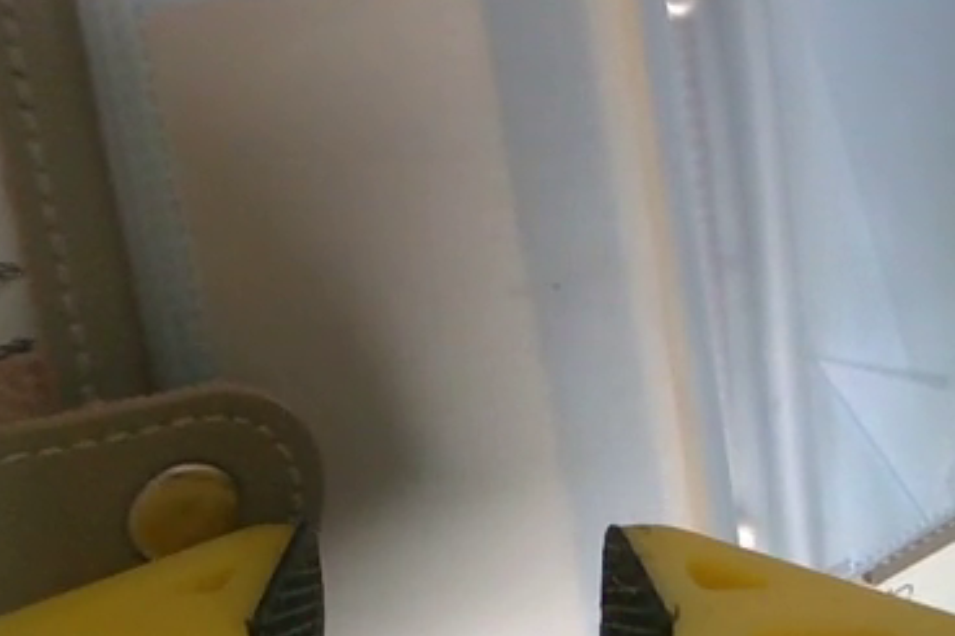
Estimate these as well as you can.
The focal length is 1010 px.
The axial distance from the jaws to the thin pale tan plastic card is 1.6 cm.
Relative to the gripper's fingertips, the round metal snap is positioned 2.5 cm to the left, 0.9 cm up and 0.0 cm back.
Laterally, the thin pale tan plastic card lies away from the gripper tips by 1.6 cm to the left.
